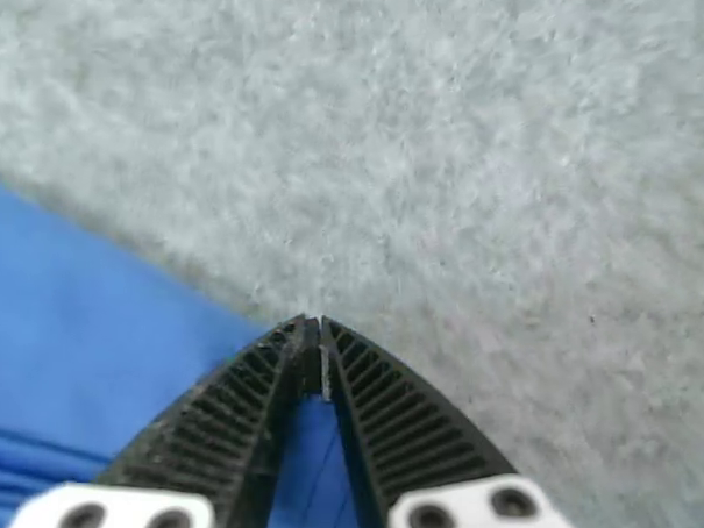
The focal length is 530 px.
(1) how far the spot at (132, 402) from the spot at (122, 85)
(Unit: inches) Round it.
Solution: 3
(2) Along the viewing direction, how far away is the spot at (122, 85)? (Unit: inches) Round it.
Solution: 5
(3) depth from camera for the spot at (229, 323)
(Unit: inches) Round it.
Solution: 5
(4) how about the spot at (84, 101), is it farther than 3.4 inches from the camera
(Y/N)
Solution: Y
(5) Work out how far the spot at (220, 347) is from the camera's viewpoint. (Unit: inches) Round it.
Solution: 5
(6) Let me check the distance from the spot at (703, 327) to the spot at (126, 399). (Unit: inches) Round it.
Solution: 6
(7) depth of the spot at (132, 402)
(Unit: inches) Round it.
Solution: 5
